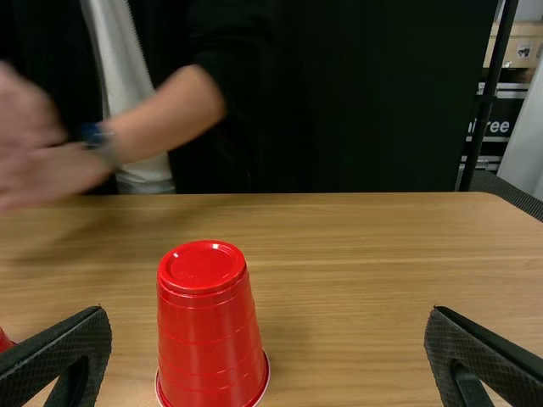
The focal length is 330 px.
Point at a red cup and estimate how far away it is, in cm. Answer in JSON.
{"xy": [214, 365], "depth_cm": 21.8}
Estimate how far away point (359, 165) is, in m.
0.836
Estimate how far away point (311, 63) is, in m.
0.731
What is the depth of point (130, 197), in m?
0.625
